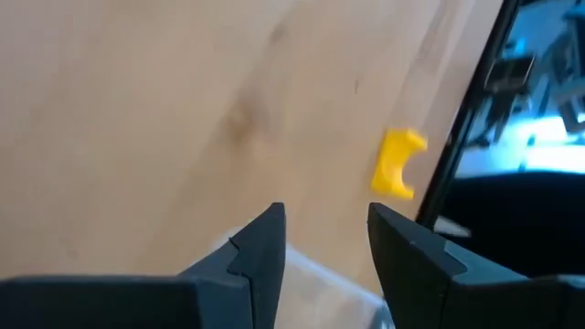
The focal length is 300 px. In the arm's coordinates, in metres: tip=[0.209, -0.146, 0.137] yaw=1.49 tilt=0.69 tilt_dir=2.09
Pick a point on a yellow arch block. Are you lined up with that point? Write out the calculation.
Yellow arch block: at (398, 162)
Where the gripper would land if it went straight down: (204, 196)
Error right in the picture ≈ 0.181 m
Error up in the picture ≈ 0.028 m
Picture right, in the arm's axes = (cos(yaw), sin(yaw)) = (cos(1.49), sin(1.49)) = (0.081, 0.997)
Picture up, in the arm's axes = (-sin(yaw), cos(yaw)) = (-0.997, 0.081)
Move = error right * picture right + error up * picture up = 0.181 * (0.081, 0.997) + 0.028 * (-0.997, 0.081) = (-0.013, 0.183) m
Target = tip + move = (0.209, -0.146) + (-0.013, 0.183) = (0.196, 0.037) m
Distance to move = sqrt((-0.013)^2 + 0.183^2) = 0.183 m
Lined up (within 0.02 m)? 0.183 >= 0.02, so no
